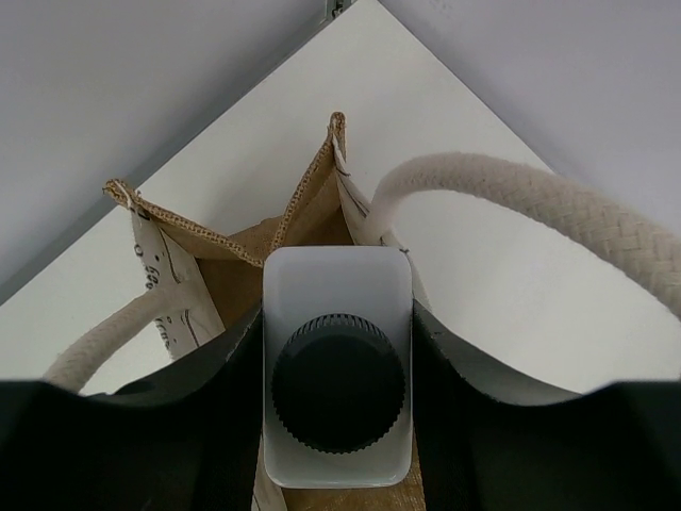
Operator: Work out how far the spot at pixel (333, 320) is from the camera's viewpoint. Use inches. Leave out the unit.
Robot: 4.2
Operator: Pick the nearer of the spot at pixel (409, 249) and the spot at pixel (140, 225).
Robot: spot at pixel (140, 225)
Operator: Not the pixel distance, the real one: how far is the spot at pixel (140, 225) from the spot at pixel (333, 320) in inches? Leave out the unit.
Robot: 4.2
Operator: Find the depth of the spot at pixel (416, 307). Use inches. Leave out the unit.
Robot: 5.2
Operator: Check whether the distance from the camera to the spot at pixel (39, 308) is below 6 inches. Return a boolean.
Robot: False
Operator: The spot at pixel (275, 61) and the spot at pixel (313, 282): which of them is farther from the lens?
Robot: spot at pixel (275, 61)
